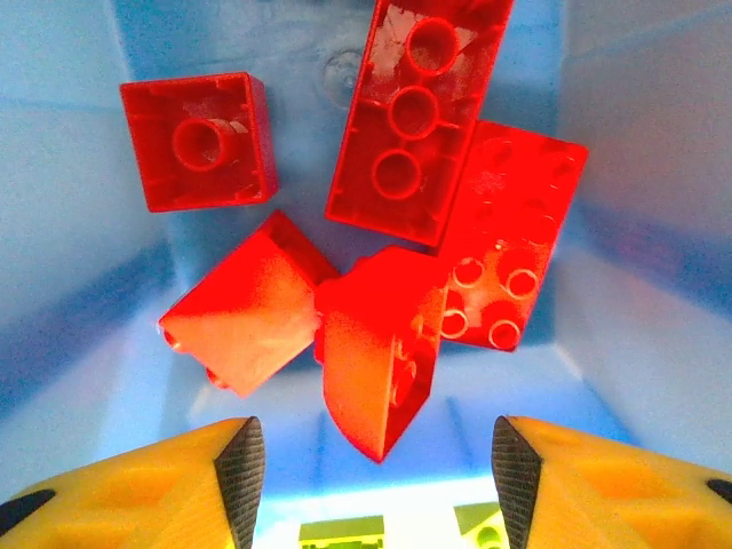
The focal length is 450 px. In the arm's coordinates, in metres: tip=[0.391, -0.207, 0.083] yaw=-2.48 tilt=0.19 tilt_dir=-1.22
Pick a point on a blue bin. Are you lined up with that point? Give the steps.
Blue bin: at (69, 172)
Spot straight below the gripper: (375, 408)
Offset right in the picture: about -0.066 m
Offset up in the picture: about 0.055 m
Picture right, in the arm's axes = (cos(yaw), sin(yaw)) = (cos(-2.48), sin(-2.48)) = (-0.789, -0.614)
Picture up, in the arm's axes = (-sin(yaw), cos(yaw)) = (0.614, -0.789)
Move = offset right * picture right + offset up * picture up = -0.066 * (-0.789, -0.614) + 0.055 * (0.614, -0.789) = (0.086, -0.003) m
Target = tip + move = (0.391, -0.207) + (0.086, -0.003) = (0.477, -0.210) m
Length of the move = sqrt(0.086^2 + (-0.003)^2) = 0.086 m
Lined up (within 0.02 m)? 0.086 >= 0.02, so no
